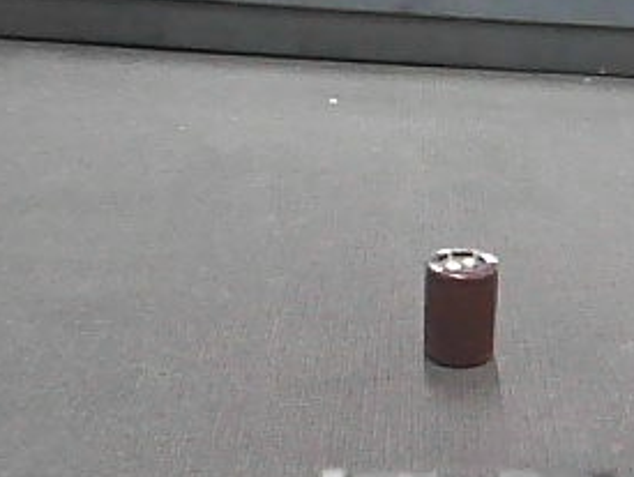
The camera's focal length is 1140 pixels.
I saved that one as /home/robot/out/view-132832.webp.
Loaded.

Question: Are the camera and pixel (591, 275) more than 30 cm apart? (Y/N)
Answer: Y

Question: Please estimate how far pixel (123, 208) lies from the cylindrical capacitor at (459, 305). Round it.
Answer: around 23 cm

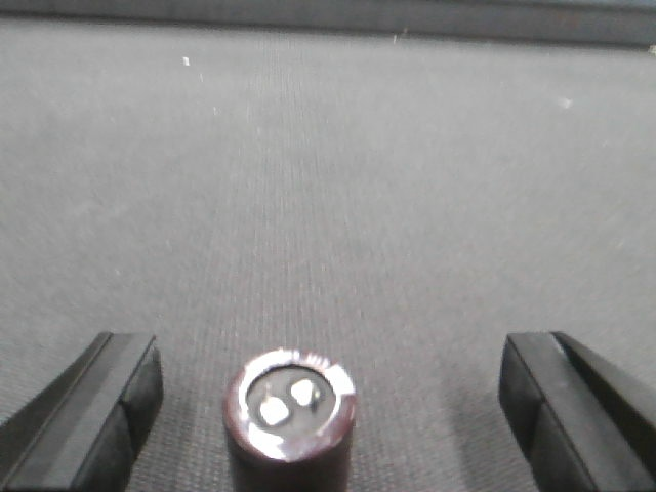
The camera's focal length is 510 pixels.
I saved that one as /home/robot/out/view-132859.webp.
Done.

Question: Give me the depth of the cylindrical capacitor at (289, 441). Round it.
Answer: around 9 cm

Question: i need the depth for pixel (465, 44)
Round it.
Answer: around 49 cm

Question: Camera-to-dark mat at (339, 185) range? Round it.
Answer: around 26 cm

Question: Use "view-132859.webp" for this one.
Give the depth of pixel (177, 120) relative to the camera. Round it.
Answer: around 30 cm

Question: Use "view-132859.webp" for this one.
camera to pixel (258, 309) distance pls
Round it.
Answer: around 18 cm

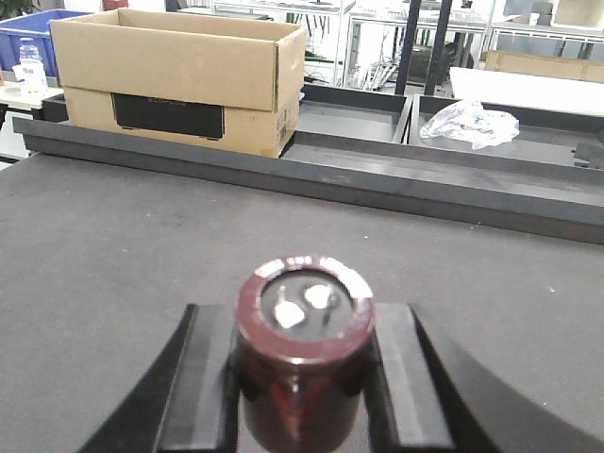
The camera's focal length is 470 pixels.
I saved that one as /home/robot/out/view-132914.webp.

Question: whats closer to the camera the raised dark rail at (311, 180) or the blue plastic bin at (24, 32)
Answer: the raised dark rail

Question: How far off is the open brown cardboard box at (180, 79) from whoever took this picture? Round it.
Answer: around 93 cm

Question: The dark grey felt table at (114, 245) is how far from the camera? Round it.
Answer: around 78 cm

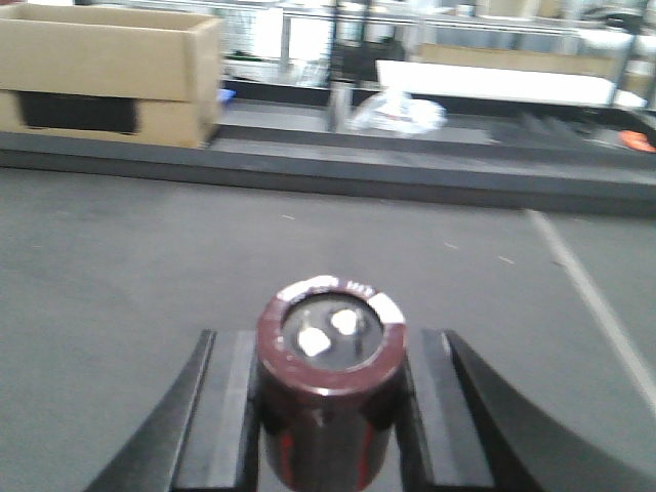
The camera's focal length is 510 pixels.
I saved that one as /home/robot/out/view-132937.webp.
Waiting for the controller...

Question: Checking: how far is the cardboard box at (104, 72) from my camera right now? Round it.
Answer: around 98 cm

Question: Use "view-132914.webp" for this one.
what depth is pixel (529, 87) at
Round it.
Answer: around 209 cm

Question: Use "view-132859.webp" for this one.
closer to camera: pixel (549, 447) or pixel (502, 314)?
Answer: pixel (549, 447)

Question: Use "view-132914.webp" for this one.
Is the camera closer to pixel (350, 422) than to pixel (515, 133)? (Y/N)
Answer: Y

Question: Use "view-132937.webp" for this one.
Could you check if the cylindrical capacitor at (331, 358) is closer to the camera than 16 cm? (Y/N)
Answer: Y

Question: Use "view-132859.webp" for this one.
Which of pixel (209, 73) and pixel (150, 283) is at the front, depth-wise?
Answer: pixel (150, 283)

